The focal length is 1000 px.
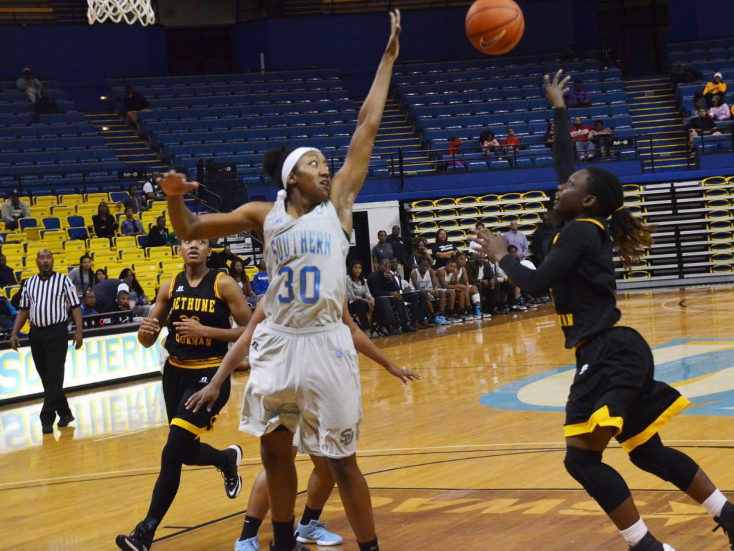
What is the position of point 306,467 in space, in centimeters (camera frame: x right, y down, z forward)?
(-42, 133, 691)

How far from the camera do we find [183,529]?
215 inches

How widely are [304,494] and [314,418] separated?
6.68 ft

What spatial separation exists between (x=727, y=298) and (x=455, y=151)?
720 centimetres

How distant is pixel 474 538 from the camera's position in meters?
4.77

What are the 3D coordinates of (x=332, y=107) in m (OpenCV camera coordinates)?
(-0.89, -4.32, 25.65)

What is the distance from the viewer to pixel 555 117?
463 centimetres

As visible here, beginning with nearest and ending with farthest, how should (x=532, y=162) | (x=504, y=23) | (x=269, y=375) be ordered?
(x=269, y=375) < (x=504, y=23) < (x=532, y=162)

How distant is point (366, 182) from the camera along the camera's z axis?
22.1 metres

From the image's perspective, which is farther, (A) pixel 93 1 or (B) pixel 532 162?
(B) pixel 532 162

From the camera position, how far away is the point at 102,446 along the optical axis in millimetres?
8529

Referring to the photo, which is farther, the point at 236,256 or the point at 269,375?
the point at 236,256

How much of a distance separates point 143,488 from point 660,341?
7.81 meters

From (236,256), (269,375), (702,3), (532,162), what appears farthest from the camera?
(702,3)

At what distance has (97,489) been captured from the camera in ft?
22.1

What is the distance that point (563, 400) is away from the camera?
887cm

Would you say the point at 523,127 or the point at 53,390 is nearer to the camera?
the point at 53,390

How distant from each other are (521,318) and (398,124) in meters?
9.69

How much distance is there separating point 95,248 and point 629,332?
1416 centimetres

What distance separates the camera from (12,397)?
11.9 meters

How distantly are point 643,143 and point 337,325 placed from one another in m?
22.3

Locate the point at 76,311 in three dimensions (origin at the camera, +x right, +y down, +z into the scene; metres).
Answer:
(-2.94, 0.37, 10.08)

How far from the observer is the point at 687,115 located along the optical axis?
25068mm
